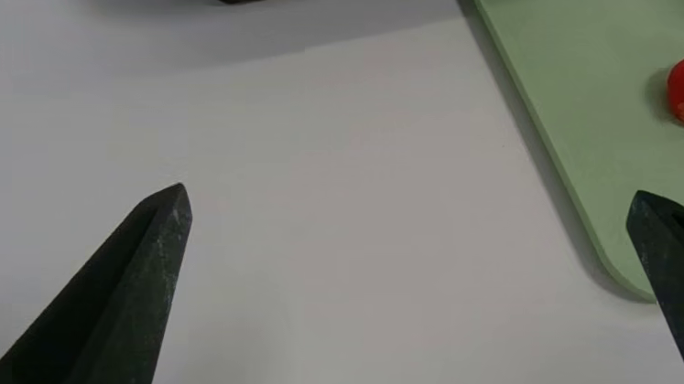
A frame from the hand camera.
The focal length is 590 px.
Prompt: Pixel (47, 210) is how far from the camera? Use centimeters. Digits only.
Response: 33.9

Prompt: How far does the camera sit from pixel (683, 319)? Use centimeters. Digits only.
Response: 10.1

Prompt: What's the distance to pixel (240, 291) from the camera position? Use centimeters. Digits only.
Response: 31.6

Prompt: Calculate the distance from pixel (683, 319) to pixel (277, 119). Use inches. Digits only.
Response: 11.6

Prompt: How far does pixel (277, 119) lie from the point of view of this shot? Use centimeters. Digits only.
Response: 36.9

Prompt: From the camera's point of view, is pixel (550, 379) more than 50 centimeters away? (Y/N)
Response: N

